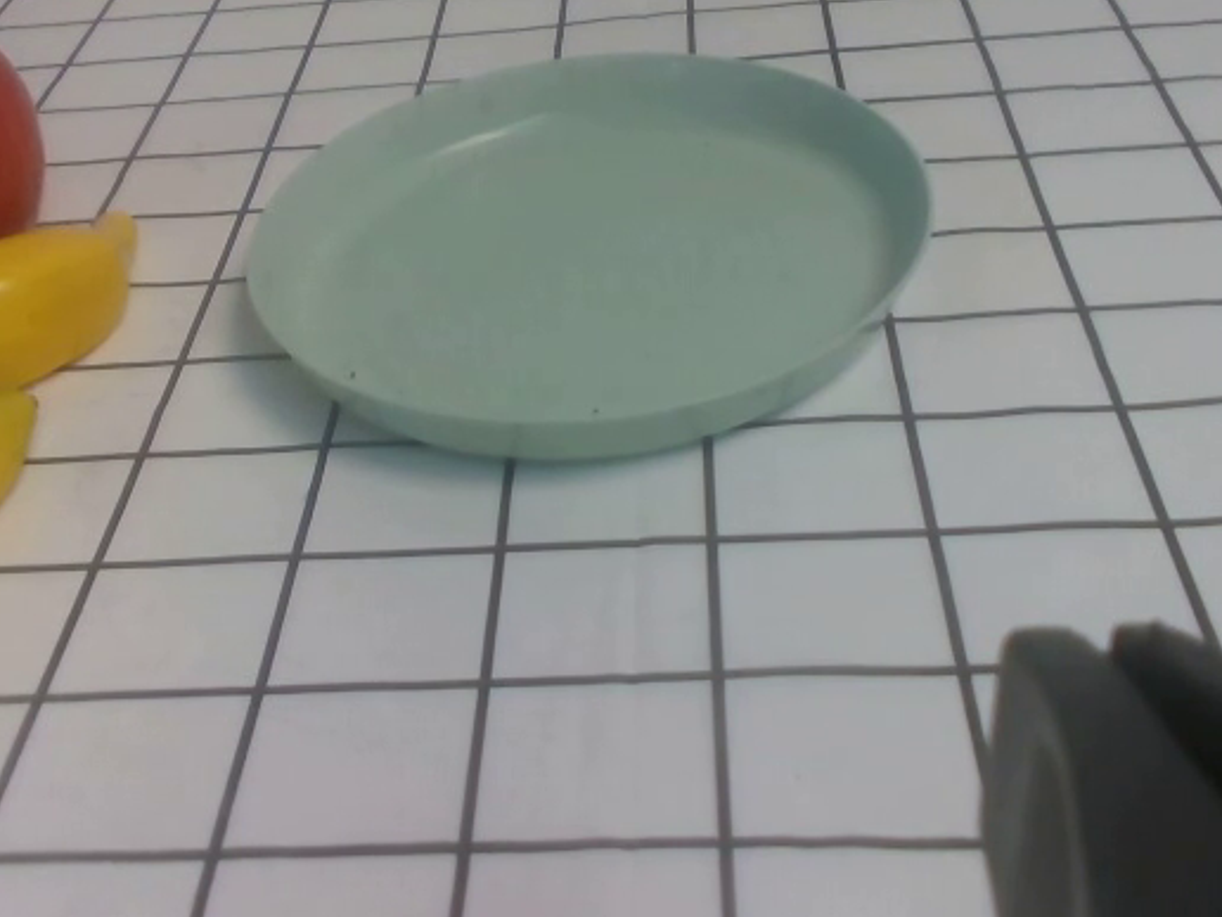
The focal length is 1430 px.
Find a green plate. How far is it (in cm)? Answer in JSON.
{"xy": [588, 240], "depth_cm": 43.0}
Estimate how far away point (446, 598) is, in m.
0.326
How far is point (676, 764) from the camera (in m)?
0.284
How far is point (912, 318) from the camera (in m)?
0.392
